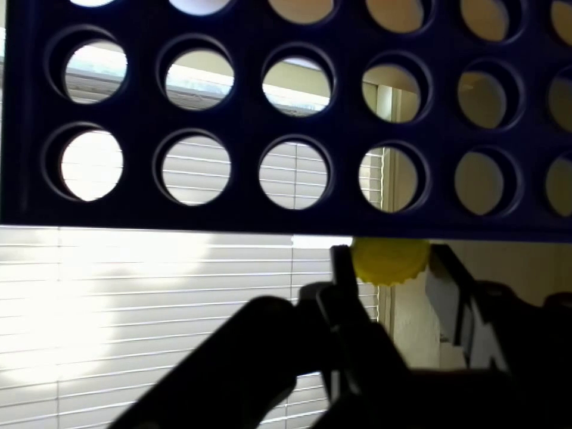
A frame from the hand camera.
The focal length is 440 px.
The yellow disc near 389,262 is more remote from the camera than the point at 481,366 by 0.054 m.
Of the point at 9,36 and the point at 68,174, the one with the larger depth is the point at 68,174.
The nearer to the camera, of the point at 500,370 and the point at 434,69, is the point at 500,370.
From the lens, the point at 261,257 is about 0.683 m away.
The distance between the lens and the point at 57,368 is 0.565 m.
